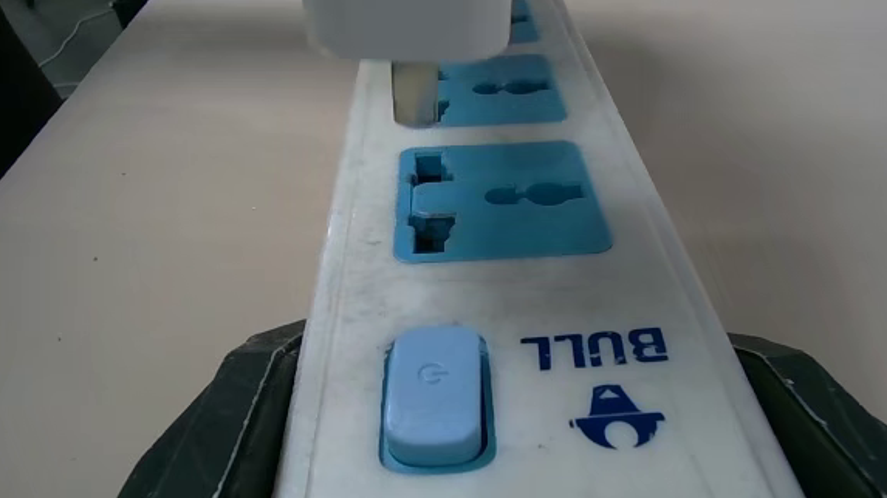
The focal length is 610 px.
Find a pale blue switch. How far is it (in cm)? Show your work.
Location: (434, 412)
Edges: (386, 395), (480, 395)
Size in pixels = 480 - 386 = 94 px
Real size: about 1.0 cm
Distance from the camera = focal length * real size / size in pixels = 610 * 1.0 / 94 = 6.5 cm
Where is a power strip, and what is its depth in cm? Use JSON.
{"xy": [626, 455], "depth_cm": 6.3}
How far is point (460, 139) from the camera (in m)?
0.110
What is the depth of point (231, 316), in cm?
14.2
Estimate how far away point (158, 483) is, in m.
0.060
